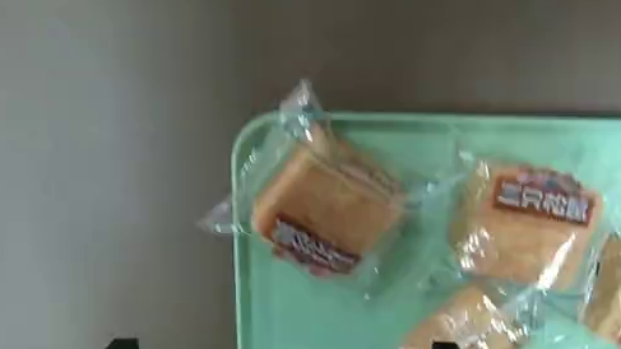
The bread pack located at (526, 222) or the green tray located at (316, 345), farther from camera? green tray
